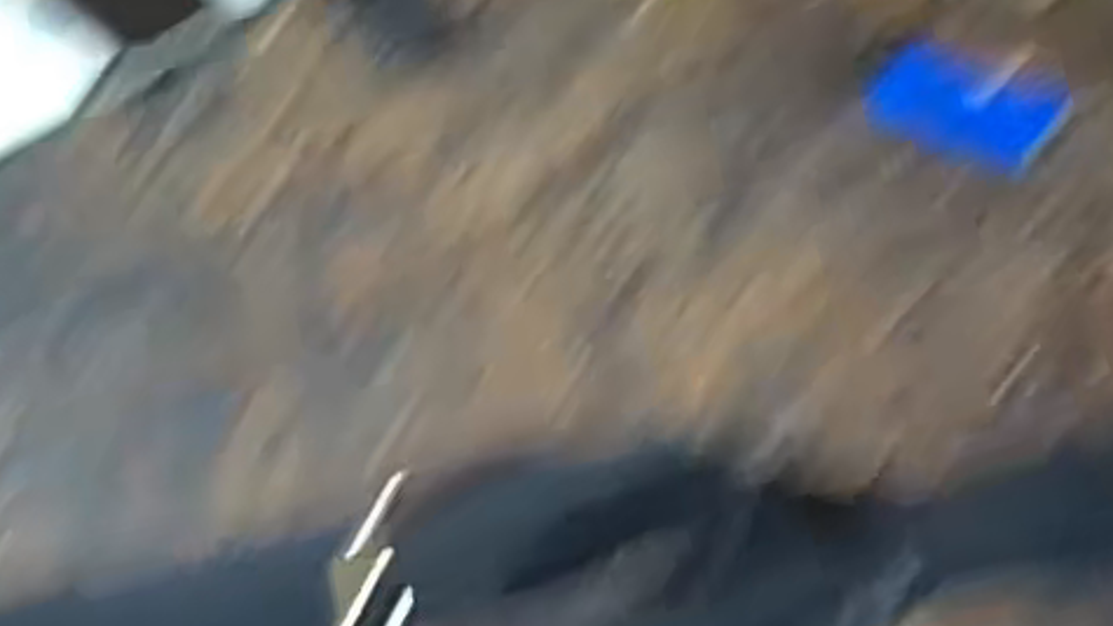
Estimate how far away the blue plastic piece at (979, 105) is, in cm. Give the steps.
Edges: (868, 80), (1058, 132)
Actual size ≈ 7.9 cm
Size in pixels = √((1058 − 868)² + (132 − 80)²) = 197 px
Focal length ≈ 1440 px
Distance from the camera = focal length × actual size ÷ size in pixels = 1440 × 7.9 ÷ 197 = 57.7 cm
